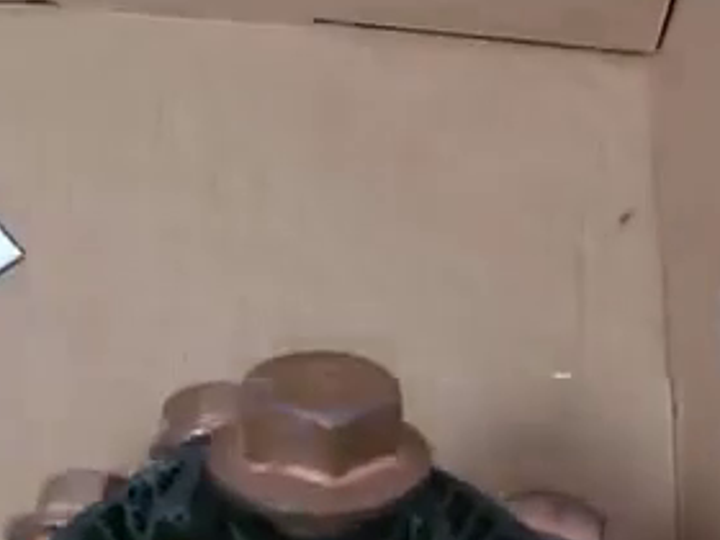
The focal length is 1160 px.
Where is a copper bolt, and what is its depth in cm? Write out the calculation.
Pixel: (322, 451)
Opposite edges: (222, 484), (399, 400)
Size in the image = √((399 - 222)² + (484 - 400)²) = 196 px
Actual size ≈ 1.9 cm
Distance from the camera = focal length × actual size / size in the image = 1160 × 1.9 / 196 = 11.2 cm
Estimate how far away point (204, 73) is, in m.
0.221
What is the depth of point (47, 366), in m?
0.187
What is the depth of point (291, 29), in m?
0.227
